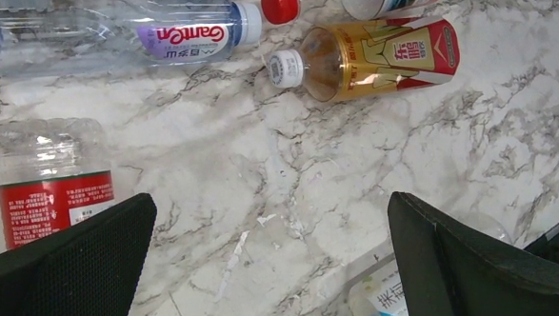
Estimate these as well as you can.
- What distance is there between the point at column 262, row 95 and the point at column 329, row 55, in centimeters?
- Around 7.0 centimeters.
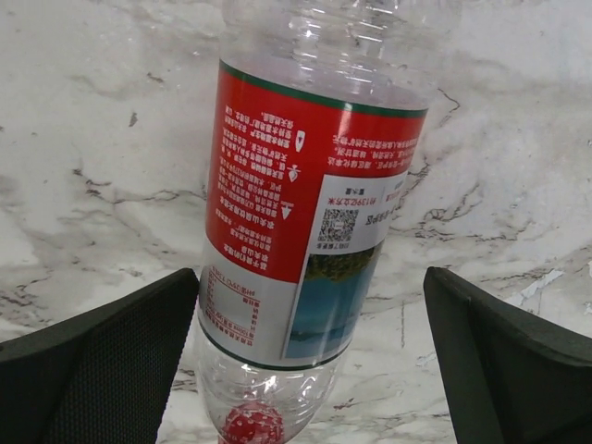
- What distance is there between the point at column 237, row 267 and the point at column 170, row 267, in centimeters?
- Around 8.8 centimeters.
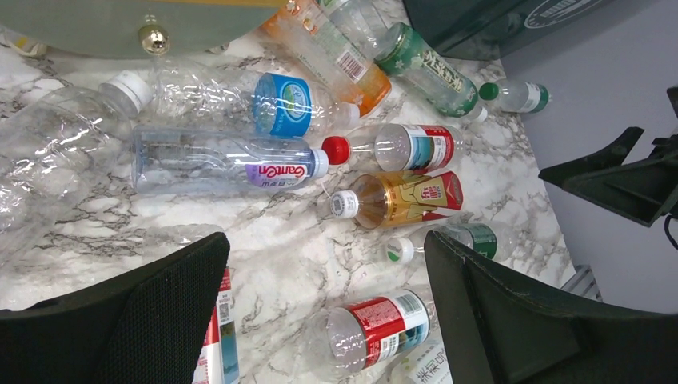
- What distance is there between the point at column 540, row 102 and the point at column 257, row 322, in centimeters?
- Around 69.7 centimeters.
